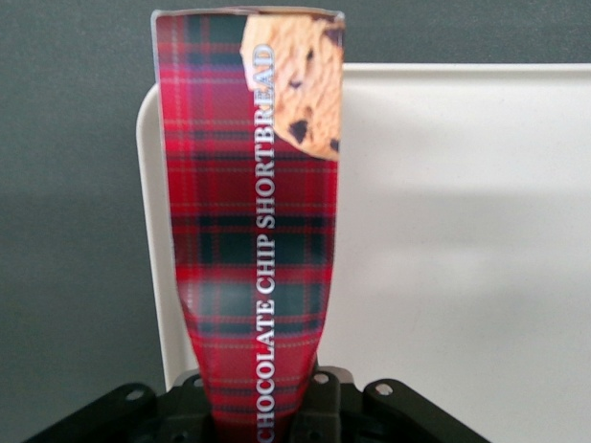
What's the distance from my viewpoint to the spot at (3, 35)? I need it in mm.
Approximately 179mm.

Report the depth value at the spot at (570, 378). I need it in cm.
Approximately 23.5cm.

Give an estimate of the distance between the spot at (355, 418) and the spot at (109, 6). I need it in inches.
Approximately 8.0in.

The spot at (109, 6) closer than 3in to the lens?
No.

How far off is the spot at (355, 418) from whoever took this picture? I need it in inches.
Approximately 4.1in.

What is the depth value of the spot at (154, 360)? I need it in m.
Approximately 0.228m.

